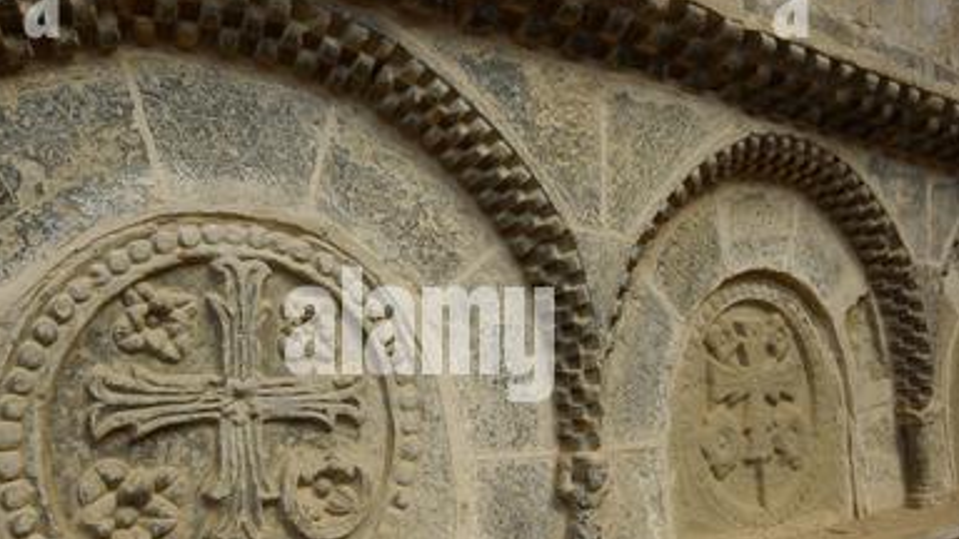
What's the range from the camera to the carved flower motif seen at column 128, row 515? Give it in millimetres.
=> The depth is 1337 mm.
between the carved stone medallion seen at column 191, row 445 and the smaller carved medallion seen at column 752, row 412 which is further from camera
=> Farther: the smaller carved medallion
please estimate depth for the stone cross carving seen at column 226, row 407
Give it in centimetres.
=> That's 140.1 cm.
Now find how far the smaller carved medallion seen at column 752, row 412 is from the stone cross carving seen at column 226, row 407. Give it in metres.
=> About 1.223 m, straight-line.
